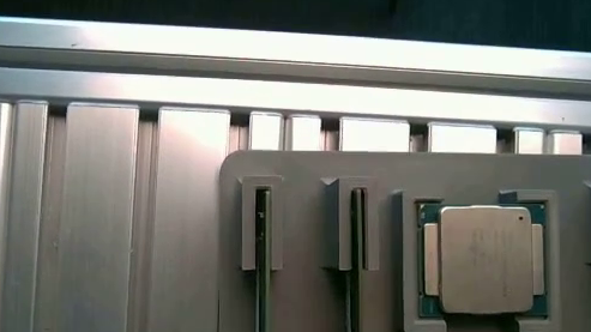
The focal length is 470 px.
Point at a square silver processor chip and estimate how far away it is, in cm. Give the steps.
Location: (486, 240)
Edge pixels: (486, 206), (486, 314)
Apparent size = 314 - 206 = 108 px
Physical size ≈ 4.3 cm
Distance from the camera = focal length × physical size / apparent size = 470 × 4.3 / 108 = 18.7 cm
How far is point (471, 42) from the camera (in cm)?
110.2
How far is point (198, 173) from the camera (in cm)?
20.7
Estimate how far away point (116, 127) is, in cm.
20.8
